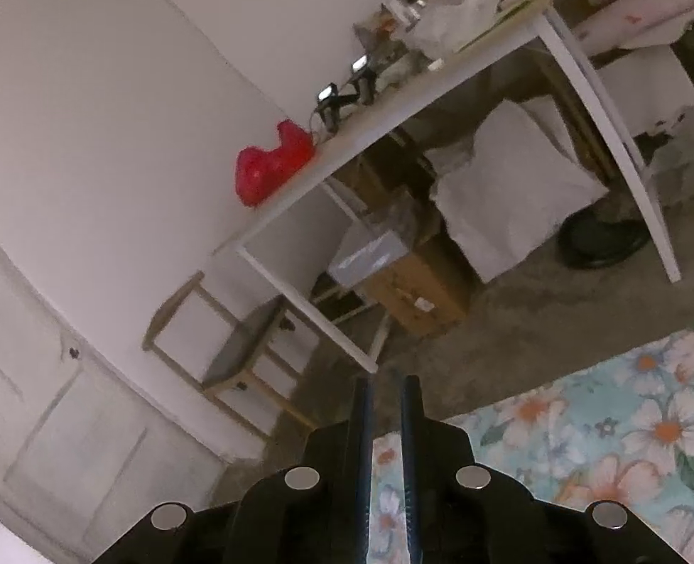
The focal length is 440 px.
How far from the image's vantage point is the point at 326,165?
1.027 metres

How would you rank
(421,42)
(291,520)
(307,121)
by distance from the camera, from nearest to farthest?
(291,520) → (421,42) → (307,121)

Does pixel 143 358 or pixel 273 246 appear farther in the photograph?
pixel 273 246

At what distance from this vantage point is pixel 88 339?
1.556m

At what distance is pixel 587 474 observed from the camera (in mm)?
234

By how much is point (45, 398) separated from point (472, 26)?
1.890 meters

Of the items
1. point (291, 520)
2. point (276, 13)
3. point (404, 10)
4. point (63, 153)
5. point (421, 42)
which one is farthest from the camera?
point (276, 13)

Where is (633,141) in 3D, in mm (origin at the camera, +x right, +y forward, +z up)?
(919, 1142, 465)

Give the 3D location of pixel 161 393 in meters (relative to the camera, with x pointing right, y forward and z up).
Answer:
(-0.786, 1.677, -0.461)

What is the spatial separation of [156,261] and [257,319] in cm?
56.9

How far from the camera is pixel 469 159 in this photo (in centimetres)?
133.8

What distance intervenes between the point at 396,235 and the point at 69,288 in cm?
133.3

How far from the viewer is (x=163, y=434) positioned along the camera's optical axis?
169.9 centimetres

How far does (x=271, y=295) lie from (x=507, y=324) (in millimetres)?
1136

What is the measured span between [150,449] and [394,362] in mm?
1111

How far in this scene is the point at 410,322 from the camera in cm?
146.5

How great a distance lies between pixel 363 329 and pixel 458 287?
1.799 feet

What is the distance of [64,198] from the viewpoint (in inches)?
62.92

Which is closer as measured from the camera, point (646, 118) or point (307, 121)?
point (646, 118)

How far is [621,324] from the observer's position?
2.877 feet

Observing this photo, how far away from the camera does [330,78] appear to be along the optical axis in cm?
211.0

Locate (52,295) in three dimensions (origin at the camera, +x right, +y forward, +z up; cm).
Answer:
(-121.3, 149.8, -4.8)

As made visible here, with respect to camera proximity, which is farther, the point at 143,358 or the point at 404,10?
the point at 143,358
